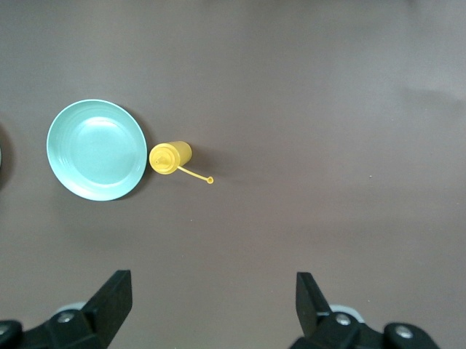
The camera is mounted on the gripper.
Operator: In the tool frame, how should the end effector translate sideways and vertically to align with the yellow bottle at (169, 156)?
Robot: In the gripper's own frame, pointing the fingers straight at the yellow bottle at (169, 156) calls for a shift of 8.4 cm left and 5.8 cm up.
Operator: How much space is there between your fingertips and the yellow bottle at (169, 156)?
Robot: The fingertips are 28.4 cm from the yellow bottle at (169, 156).
